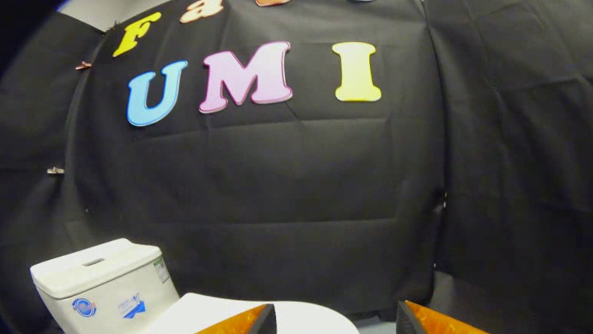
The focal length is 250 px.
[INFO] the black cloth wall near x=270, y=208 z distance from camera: 93.0 centimeters
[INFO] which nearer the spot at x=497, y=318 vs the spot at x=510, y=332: the spot at x=510, y=332
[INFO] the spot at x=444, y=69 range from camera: 79.8 centimeters
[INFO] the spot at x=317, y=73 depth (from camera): 91.4 centimeters
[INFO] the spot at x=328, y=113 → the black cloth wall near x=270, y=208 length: 46.5 centimeters
